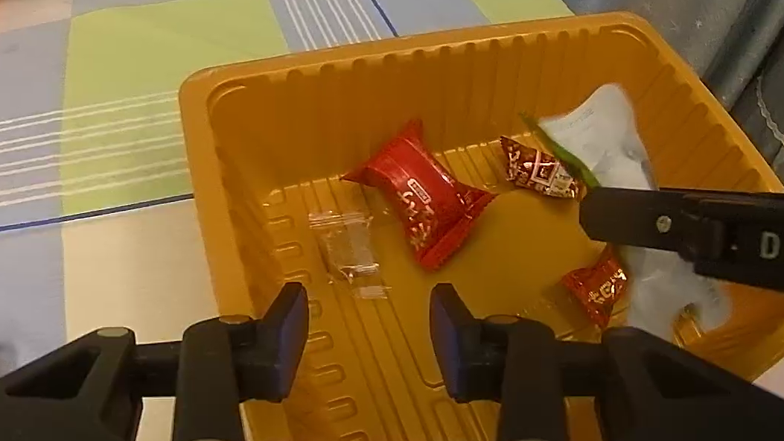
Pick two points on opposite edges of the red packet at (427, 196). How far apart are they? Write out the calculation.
True size ≈ 5.9 cm
Edge pixels: (383, 147), (465, 238)
Apparent size = √((465 − 383)² + (238 − 147)²) = 122 px
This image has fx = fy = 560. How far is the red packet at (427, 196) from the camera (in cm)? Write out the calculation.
Distance from the camera = focal length × true size / apparent size = 560 × 5.9 / 122 = 27.1 cm
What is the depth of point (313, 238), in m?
0.269
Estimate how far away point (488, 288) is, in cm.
26.1
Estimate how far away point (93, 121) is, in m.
0.301
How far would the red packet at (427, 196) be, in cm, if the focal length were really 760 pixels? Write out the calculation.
Distance from the camera = focal length × true size / apparent size = 760 × 5.9 / 122 = 36.8 cm
